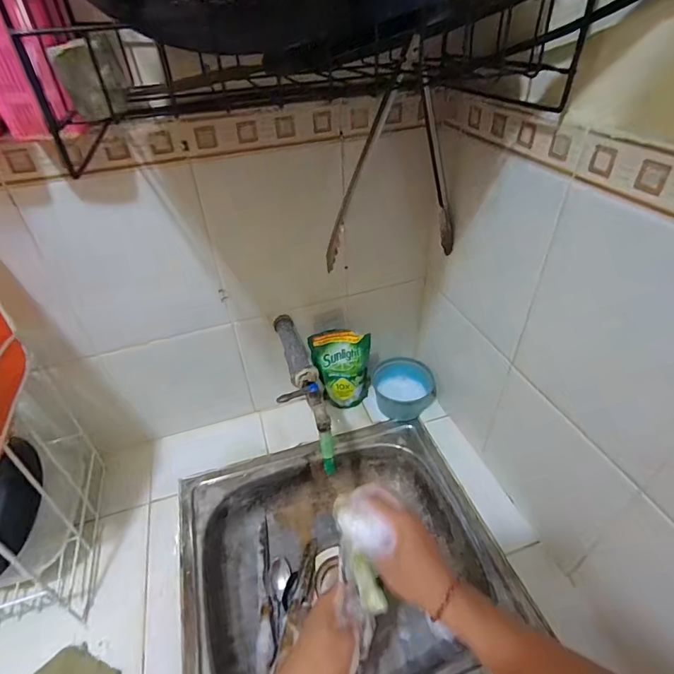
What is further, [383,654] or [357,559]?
[383,654]

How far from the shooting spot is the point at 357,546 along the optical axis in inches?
17.10

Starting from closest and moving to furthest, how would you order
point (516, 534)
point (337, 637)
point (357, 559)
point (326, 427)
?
1. point (337, 637)
2. point (357, 559)
3. point (326, 427)
4. point (516, 534)

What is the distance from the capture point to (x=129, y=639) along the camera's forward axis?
1.698 feet

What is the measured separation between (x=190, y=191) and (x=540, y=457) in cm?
60.2

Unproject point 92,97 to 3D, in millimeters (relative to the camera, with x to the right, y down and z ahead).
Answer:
(-166, -162, 276)

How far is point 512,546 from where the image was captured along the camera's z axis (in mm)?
609

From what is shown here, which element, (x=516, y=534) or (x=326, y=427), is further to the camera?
(x=516, y=534)

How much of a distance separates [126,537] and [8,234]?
45.6cm

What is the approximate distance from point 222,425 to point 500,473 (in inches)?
18.36

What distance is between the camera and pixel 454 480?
2.178 ft

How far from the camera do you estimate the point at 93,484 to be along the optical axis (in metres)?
0.658

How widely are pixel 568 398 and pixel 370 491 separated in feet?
0.828

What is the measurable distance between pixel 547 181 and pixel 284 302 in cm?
39.1

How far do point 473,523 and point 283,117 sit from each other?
62.4 centimetres

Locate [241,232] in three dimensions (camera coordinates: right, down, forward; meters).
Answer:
(-0.132, -0.146, 0.563)

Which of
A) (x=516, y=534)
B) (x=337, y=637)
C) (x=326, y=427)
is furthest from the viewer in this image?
(x=516, y=534)

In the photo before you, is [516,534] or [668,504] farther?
[516,534]

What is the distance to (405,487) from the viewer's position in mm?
757

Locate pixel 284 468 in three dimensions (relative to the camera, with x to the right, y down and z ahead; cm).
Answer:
(-9.3, 23.1, 71.5)

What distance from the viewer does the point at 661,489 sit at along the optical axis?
0.386m

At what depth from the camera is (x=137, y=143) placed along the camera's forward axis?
1.481 ft

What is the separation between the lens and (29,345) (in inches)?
21.48
